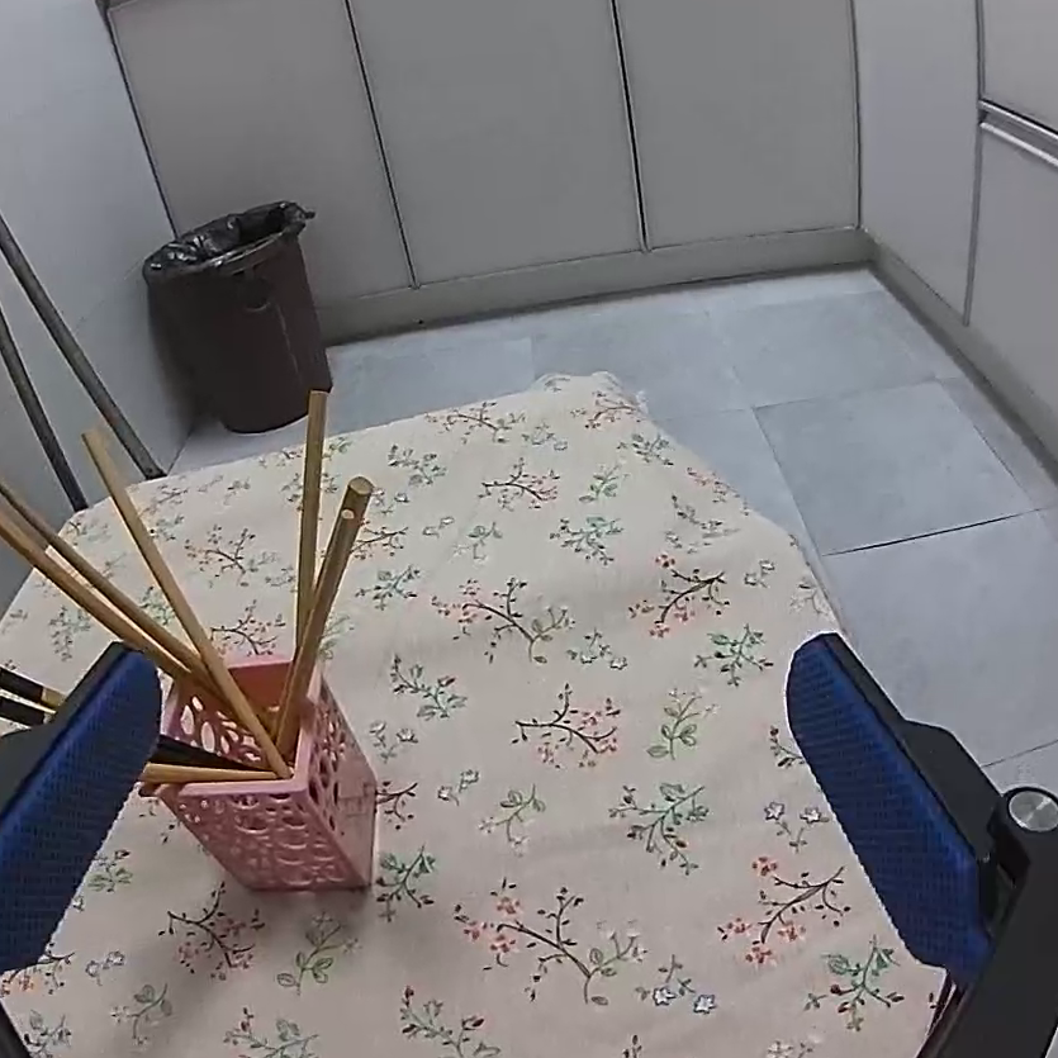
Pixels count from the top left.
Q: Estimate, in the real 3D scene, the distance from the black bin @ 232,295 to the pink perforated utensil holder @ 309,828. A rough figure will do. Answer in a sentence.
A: The estimated distance from the pink perforated utensil holder @ 309,828 to the black bin @ 232,295 is 36 in.
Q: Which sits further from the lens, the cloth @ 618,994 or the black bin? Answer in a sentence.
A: Of the black bin and the cloth @ 618,994, the more distant from the viewpoint is the black bin.
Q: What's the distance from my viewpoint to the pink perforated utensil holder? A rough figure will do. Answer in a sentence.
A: Along the camera's viewing axis, the pink perforated utensil holder is 12 in out.
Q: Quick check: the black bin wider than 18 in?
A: no
